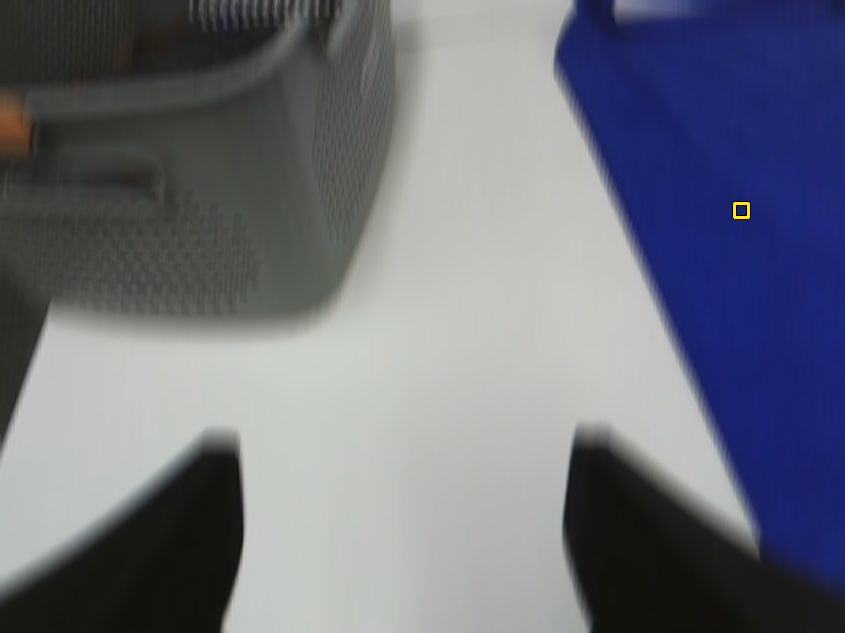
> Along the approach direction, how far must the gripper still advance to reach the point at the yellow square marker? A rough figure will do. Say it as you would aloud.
Thirty-eight centimetres
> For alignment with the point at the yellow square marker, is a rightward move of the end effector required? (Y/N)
Y
